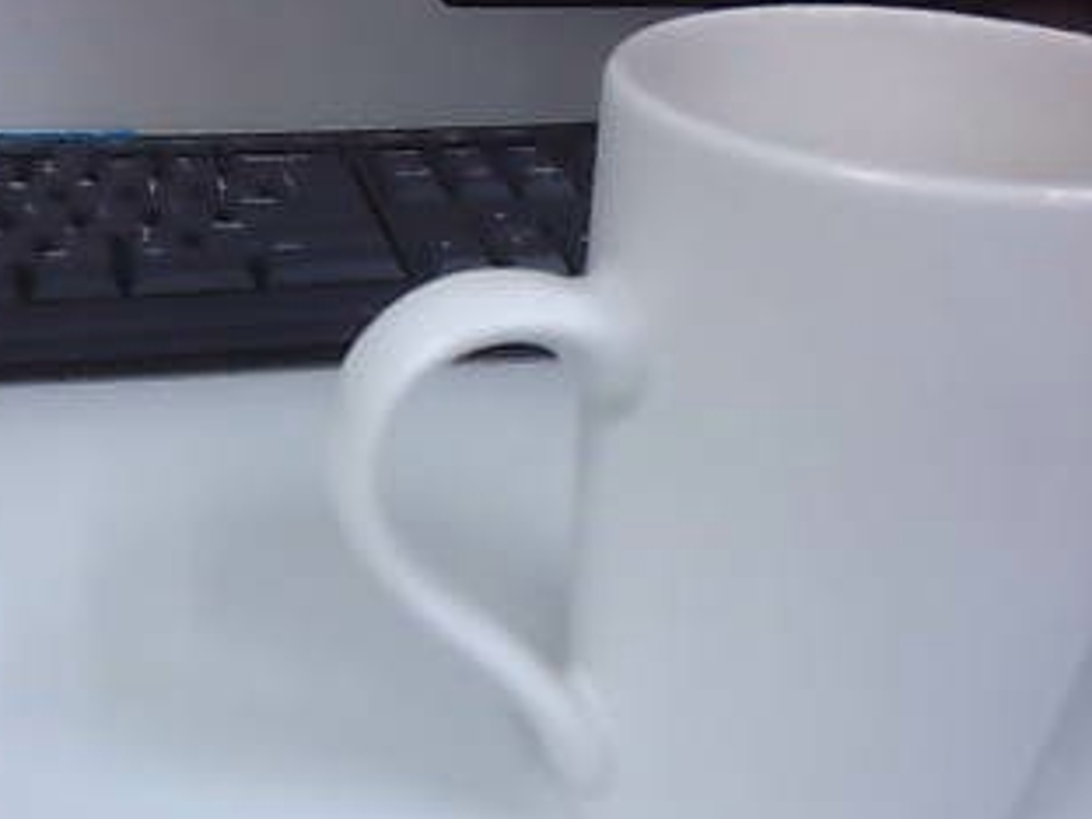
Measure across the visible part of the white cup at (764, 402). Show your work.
Actual size ≈ 13.1 cm
Edge pixels: (578, 812), (941, 16)
Apparent size = √((941 − 578)² + (812 − 16)²) = 875 px
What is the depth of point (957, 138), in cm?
24.0
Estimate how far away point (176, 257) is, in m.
0.41
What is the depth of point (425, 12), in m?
0.58
